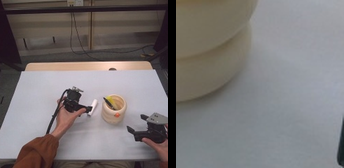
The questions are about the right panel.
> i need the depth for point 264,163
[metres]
around 0.149 m
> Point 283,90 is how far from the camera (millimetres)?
around 185 mm
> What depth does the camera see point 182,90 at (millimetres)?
around 149 mm
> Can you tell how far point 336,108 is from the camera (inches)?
around 7.2 in
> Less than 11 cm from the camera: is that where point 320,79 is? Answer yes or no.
no
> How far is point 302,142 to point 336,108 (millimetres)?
around 33 mm
